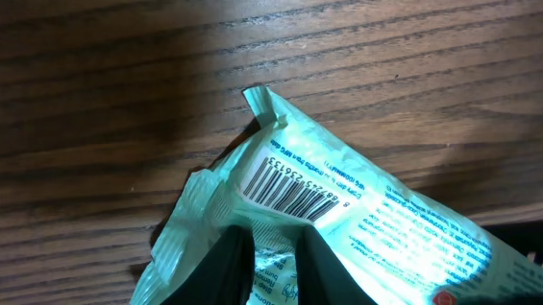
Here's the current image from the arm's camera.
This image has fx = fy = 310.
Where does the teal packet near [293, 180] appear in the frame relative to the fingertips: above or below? Above.
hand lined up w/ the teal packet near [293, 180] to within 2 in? Yes.
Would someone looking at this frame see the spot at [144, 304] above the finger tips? No.
